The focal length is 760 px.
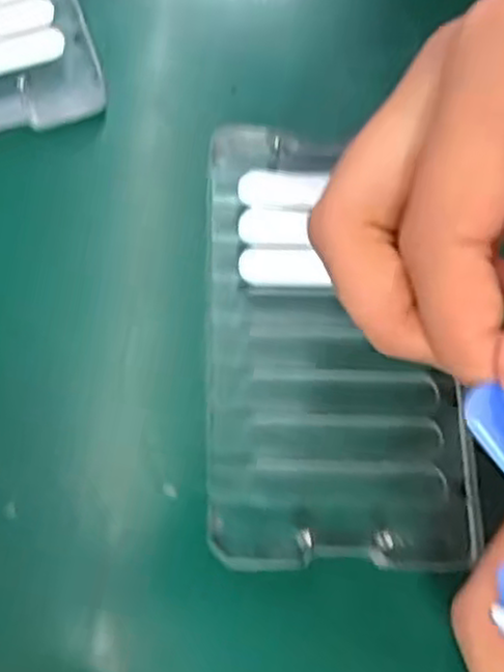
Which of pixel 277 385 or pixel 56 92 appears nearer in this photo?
pixel 277 385

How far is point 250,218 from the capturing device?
218 millimetres

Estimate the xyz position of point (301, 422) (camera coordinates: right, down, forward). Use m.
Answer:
(0.013, 0.023, 0.201)

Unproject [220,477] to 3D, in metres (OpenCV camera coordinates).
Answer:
(-0.008, 0.037, 0.197)

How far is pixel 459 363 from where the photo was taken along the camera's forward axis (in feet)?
0.499

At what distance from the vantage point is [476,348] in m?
0.150

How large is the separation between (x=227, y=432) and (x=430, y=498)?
54 millimetres

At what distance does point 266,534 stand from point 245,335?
2.07 inches

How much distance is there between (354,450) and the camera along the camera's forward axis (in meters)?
0.201

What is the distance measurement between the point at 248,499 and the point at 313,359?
41 mm

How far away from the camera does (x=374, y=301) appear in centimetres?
16.5

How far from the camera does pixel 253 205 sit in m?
0.219

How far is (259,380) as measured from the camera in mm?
202

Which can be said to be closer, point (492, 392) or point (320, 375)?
point (492, 392)

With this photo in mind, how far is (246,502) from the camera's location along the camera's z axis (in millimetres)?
196

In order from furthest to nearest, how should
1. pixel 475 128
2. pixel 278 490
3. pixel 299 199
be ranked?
pixel 299 199, pixel 278 490, pixel 475 128

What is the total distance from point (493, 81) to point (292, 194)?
0.088 m

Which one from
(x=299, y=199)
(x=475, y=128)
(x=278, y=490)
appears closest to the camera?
(x=475, y=128)

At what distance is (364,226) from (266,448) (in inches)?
2.60

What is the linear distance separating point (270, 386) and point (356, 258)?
0.051 meters

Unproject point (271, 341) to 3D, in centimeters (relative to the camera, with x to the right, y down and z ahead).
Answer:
(0.5, 0.2, 20.6)

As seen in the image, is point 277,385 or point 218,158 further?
point 218,158

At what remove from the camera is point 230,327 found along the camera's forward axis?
8.29 inches
